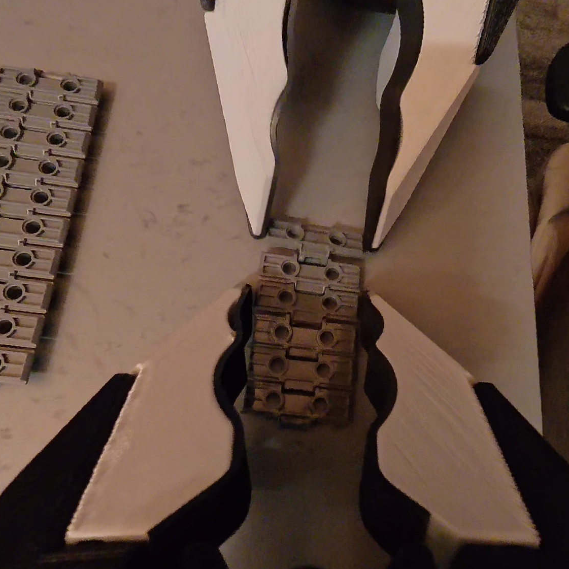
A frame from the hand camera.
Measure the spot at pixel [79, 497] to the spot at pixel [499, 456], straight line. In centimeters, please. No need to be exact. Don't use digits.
seven centimetres
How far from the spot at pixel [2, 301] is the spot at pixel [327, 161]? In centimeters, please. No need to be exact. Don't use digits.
thirteen centimetres
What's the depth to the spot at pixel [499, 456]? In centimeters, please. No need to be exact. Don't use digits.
seven centimetres
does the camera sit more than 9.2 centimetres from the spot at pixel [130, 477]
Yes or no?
no
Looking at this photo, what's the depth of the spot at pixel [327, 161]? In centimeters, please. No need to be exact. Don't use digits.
eighteen centimetres
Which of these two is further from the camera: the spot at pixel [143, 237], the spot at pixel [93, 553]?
the spot at pixel [143, 237]
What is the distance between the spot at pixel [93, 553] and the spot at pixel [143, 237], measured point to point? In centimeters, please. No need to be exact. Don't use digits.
twelve centimetres
